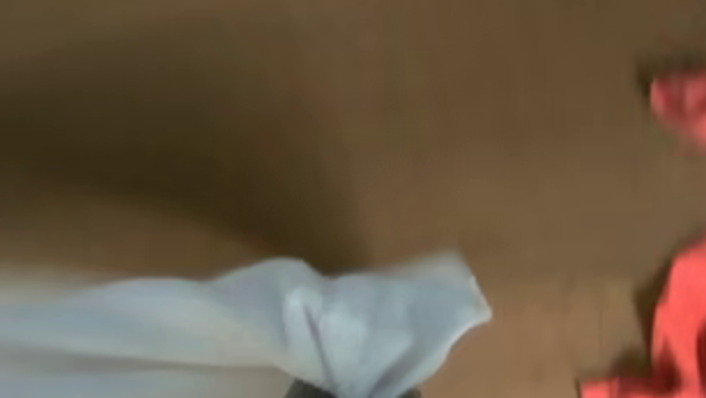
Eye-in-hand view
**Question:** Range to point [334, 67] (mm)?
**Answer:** The depth is 584 mm.

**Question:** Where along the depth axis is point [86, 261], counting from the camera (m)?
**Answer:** It's 0.596 m away.

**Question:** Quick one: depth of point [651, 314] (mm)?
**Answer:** It's roughly 496 mm from the lens.

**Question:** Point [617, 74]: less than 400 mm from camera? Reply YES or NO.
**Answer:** NO

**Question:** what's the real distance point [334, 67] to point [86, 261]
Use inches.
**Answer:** Close to 9.8 in.

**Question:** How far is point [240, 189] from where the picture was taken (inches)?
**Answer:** About 22.8 in.

